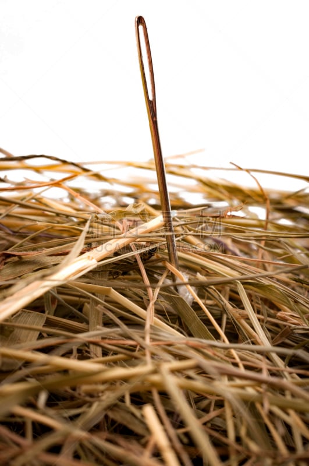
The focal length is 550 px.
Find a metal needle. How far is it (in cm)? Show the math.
Location: (156, 138)
Endpoints: (138, 16), (177, 268)
Size in the image = √((177 − 138)² + (268 − 16)²) = 255 px
Actual size ≈ 4.7 cm
Depth = focal length × actual size ÷ size in the image = 550 × 4.7 ÷ 255 = 10.1 cm
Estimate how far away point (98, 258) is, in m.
0.099
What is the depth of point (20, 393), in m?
0.073
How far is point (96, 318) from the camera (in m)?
0.099
